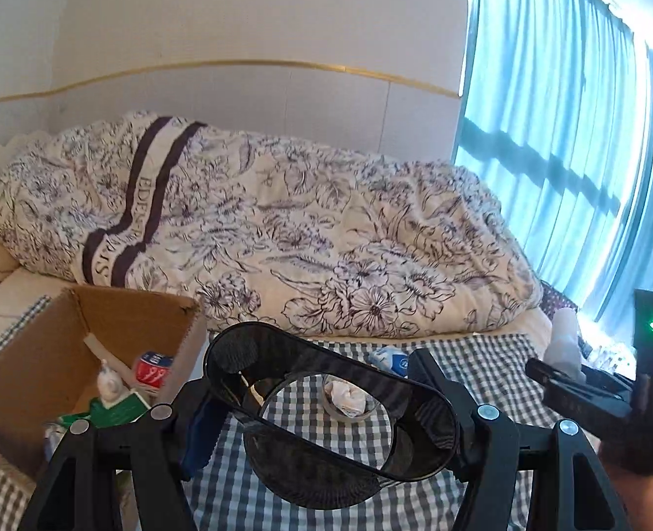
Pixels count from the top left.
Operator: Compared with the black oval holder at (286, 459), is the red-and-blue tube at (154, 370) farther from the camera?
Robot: yes
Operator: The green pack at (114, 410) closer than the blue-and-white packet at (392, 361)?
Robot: yes
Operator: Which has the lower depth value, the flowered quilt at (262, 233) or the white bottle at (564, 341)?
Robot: The white bottle is the nearer one.
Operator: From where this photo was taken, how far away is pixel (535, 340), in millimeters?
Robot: It's roughly 539 mm from the lens.
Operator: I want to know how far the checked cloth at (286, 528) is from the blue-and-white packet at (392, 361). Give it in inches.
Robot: About 11.6 in.
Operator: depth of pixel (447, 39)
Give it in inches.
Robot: Roughly 37.8 in from the viewpoint.
